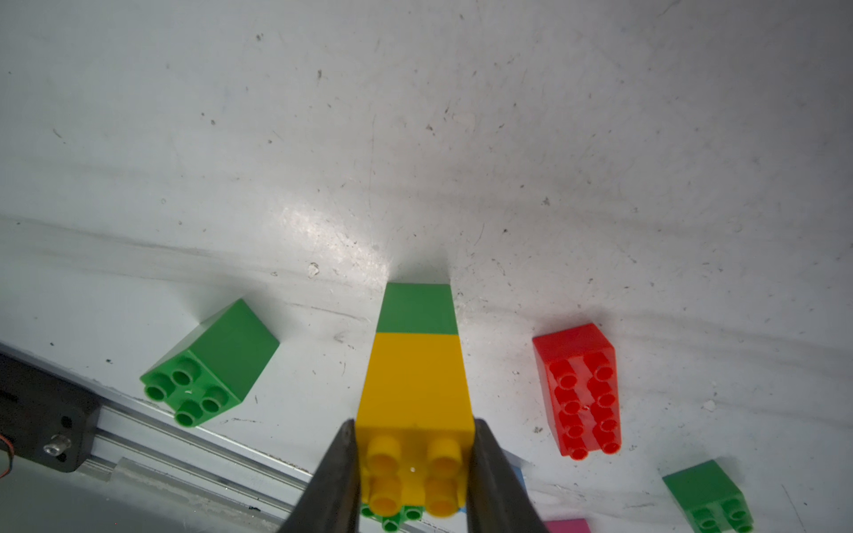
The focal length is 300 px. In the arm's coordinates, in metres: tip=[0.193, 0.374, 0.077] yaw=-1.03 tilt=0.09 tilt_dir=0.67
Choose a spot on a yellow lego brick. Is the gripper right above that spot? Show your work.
Yellow lego brick: pixel (416, 417)
Where the gripper would land: (417, 437)
Gap right in the image ≈ -0.001 m
Gap up in the image ≈ 0.011 m
Image right, in the arm's axes = (cos(yaw), sin(yaw)) = (cos(-1.03), sin(-1.03)) = (0.515, -0.857)
Image up, in the arm's axes = (-sin(yaw), cos(yaw)) = (0.857, 0.515)
Move = gap right · image right + gap up · image up = -0.001 · (0.515, -0.857) + 0.011 · (0.857, 0.515) = (0.009, 0.007) m
Target = tip + move = (0.193, 0.374) + (0.009, 0.007) = (0.202, 0.381) m
Length of the move = √(0.009² + 0.007²) = 0.011 m
Lined up (within 0.02 m)? 0.011 < 0.02, so yes
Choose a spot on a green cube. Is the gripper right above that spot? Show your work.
Green cube: pixel (205, 374)
Where the gripper would land: (417, 437)
Gap right in the image ≈ -0.088 m
Gap up in the image ≈ -0.002 m
Image right, in the arm's axes = (cos(yaw), sin(yaw)) = (cos(-1.03), sin(-1.03)) = (0.515, -0.857)
Image up, in the arm's axes = (-sin(yaw), cos(yaw)) = (0.857, 0.515)
Move = gap right · image right + gap up · image up = -0.088 · (0.515, -0.857) + (-0.002) · (0.857, 0.515) = (-0.047, 0.074) m
Target = tip + move = (0.193, 0.374) + (-0.047, 0.074) = (0.146, 0.448) m
Length of the move = √((-0.047)² + 0.074²) = 0.088 m
Lined up (within 0.02 m)? 0.088 ≥ 0.02, so no
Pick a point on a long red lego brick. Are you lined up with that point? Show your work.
Long red lego brick: pixel (575, 354)
Where the gripper would land: (417, 437)
Gap right in the image ≈ 0.073 m
Gap up in the image ≈ -0.004 m
Image right, in the arm's axes = (cos(yaw), sin(yaw)) = (cos(-1.03), sin(-1.03)) = (0.515, -0.857)
Image up, in the arm's axes = (-sin(yaw), cos(yaw)) = (0.857, 0.515)
Move = gap right · image right + gap up · image up = 0.073 · (0.515, -0.857) + (-0.004) · (0.857, 0.515) = (0.034, -0.065) m
Target = tip + move = (0.193, 0.374) + (0.034, -0.065) = (0.227, 0.309) m
Length of the move = √(0.034² + (-0.065)²) = 0.073 m
Lined up (within 0.02 m)? 0.073 ≥ 0.02, so no
